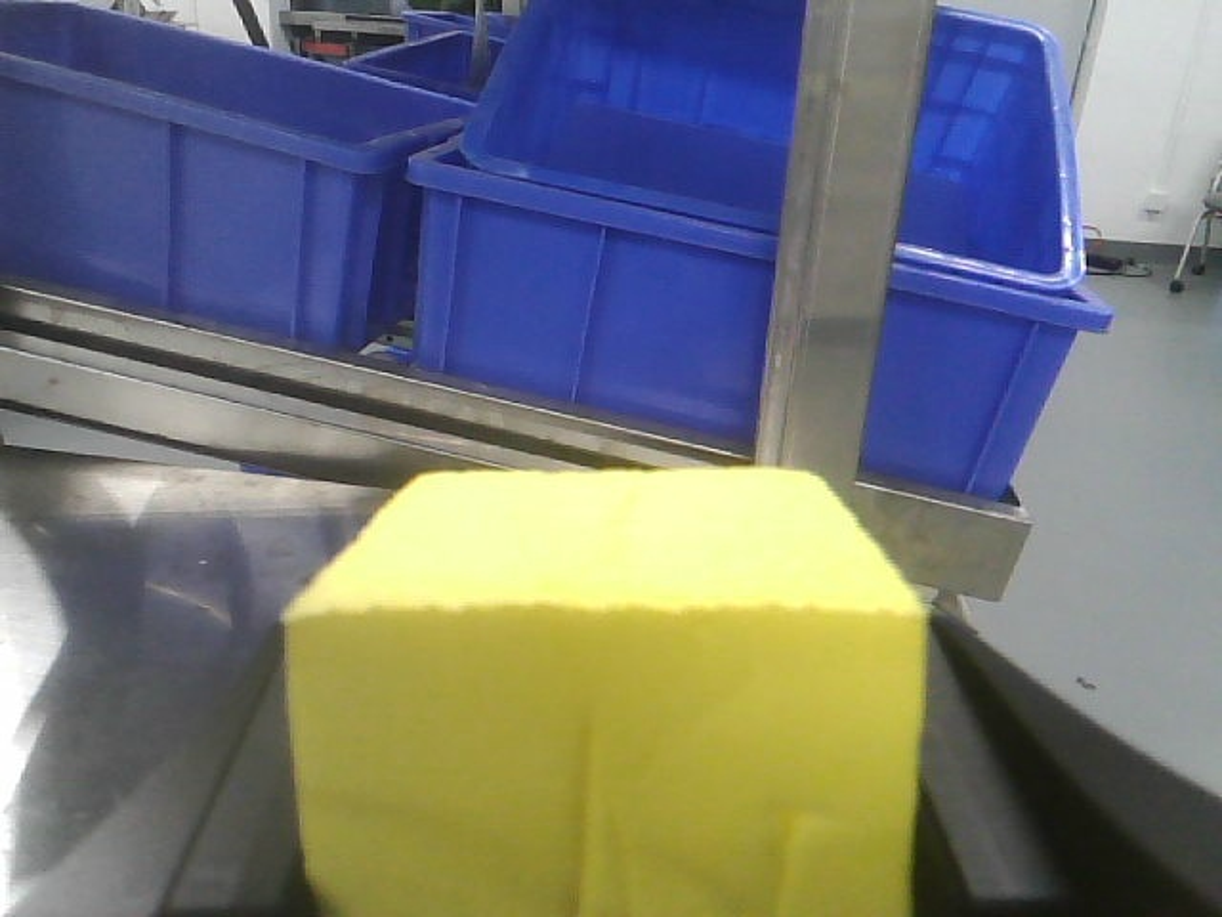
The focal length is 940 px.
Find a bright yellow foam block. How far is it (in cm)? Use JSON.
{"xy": [608, 692], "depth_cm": 7.6}
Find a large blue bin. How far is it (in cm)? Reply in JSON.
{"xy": [652, 104], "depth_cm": 90.7}
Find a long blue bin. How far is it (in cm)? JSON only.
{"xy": [193, 176], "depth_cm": 67.6}
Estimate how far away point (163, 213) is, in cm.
68.9
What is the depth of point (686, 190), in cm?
86.3
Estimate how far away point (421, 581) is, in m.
0.079
